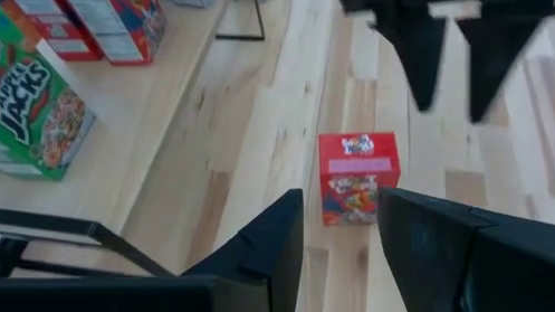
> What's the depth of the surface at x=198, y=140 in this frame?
50.5cm.
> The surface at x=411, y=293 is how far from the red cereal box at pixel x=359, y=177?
24.4cm.
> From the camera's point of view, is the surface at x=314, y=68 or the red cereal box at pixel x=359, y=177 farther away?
The surface at x=314, y=68.
